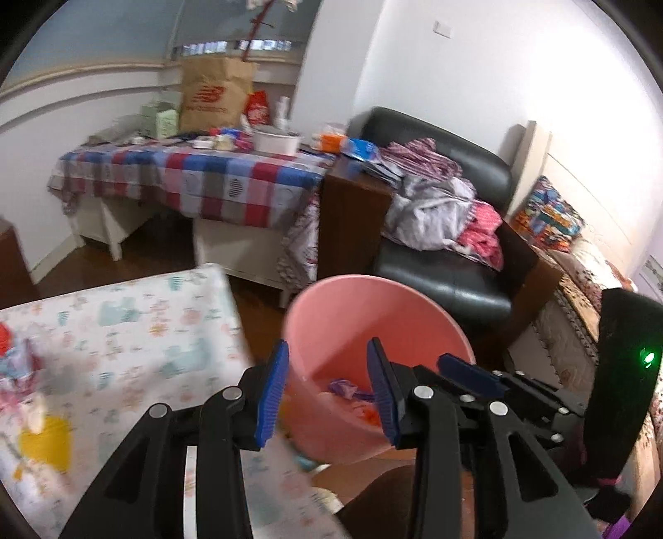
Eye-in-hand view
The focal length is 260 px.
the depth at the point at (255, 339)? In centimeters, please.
80.8 centimeters
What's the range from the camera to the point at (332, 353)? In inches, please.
16.4 inches
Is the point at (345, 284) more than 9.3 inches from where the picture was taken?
Yes
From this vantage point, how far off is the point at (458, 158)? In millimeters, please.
937 millimeters
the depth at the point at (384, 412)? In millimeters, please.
79 millimeters
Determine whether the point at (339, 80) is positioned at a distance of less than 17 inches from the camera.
No
